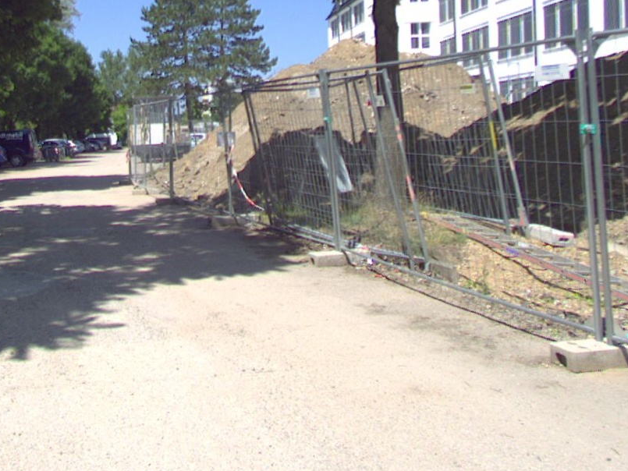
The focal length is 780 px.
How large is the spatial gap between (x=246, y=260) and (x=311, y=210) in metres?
3.03

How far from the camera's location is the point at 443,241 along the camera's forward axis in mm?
8509

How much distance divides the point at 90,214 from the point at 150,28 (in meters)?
59.4

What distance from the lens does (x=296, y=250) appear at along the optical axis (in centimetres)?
932

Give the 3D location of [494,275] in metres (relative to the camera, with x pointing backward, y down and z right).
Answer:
(-7.48, 0.32, 1.52)

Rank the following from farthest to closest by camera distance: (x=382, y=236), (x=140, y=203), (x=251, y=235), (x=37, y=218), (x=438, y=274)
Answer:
(x=140, y=203)
(x=37, y=218)
(x=251, y=235)
(x=382, y=236)
(x=438, y=274)

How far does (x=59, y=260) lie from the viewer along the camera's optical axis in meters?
8.67

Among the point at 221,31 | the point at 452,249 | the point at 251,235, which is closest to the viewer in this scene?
the point at 452,249

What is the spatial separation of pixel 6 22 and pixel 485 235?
16.0 m

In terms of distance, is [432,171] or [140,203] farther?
[140,203]

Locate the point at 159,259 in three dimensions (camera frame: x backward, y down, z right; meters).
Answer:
(-8.83, 0.28, -1.75)

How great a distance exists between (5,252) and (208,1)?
64769mm

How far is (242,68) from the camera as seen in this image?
221 ft

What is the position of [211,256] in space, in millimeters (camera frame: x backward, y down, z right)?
(-9031, 247, -1173)

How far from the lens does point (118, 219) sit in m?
12.7

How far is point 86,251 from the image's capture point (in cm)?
934

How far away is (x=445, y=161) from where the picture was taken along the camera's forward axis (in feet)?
45.6

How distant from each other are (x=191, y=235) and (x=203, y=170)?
9.77 metres

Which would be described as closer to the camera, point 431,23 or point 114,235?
point 114,235

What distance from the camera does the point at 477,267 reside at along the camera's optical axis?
792 cm

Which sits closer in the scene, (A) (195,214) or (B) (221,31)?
(A) (195,214)

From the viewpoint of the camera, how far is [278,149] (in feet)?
50.3

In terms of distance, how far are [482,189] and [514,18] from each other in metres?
48.4
